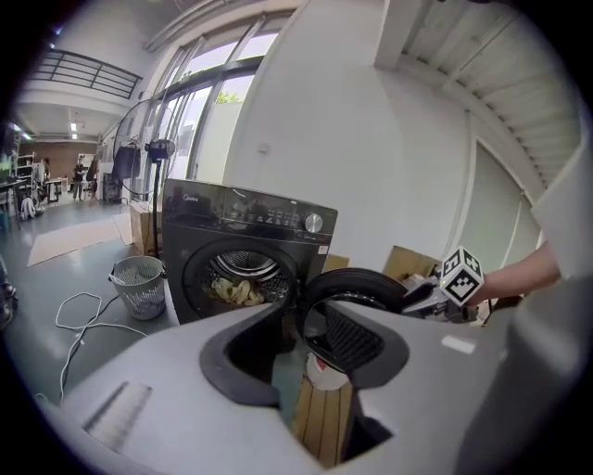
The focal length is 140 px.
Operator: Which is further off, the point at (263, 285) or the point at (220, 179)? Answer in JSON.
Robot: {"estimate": "point at (220, 179)"}
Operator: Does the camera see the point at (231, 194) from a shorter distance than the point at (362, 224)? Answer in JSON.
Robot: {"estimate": true}
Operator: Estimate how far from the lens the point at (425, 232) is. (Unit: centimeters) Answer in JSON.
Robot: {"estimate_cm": 100.4}
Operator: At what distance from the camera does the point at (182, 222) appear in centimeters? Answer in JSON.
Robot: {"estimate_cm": 34.2}
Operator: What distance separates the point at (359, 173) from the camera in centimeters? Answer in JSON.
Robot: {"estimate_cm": 101.9}
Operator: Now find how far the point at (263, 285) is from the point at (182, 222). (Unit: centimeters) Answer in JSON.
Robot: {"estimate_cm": 67.3}
